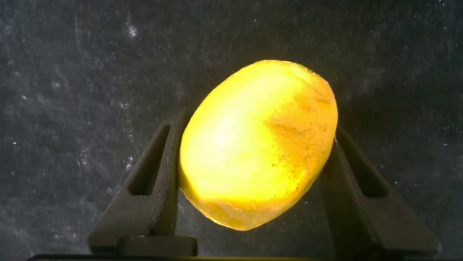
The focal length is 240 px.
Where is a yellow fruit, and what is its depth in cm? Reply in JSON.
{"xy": [256, 145], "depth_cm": 8.0}
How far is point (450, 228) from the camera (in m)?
0.159
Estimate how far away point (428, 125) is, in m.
0.130
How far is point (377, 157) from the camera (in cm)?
13.9
